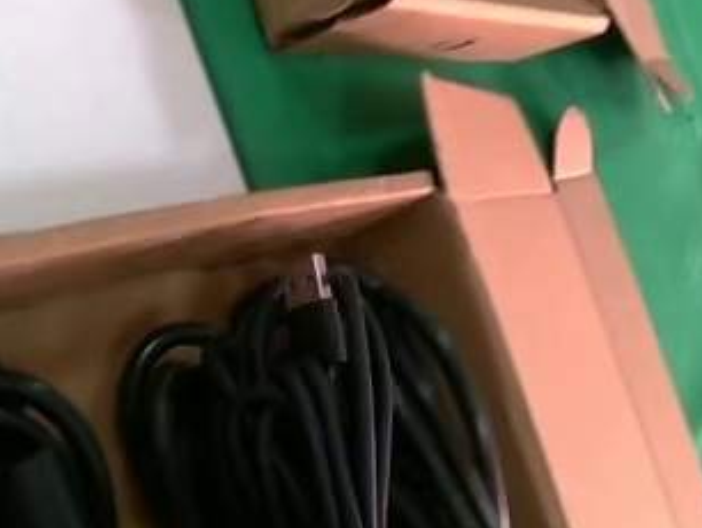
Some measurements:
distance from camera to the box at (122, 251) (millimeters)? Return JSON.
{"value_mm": 200}
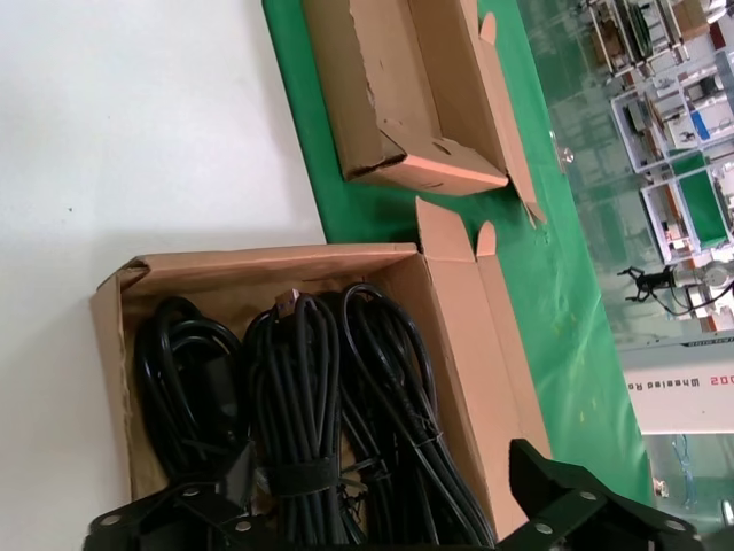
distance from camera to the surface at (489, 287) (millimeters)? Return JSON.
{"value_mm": 451}
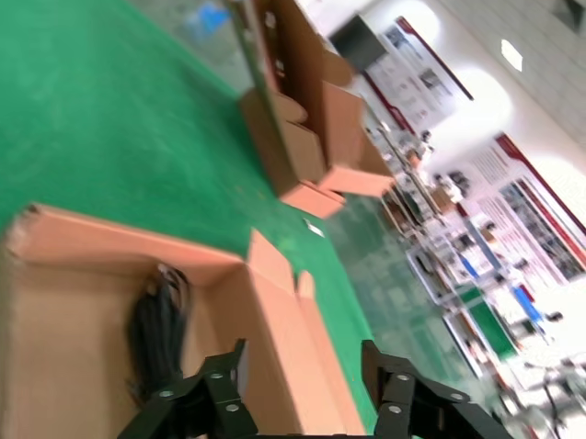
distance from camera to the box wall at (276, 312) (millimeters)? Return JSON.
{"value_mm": 341}
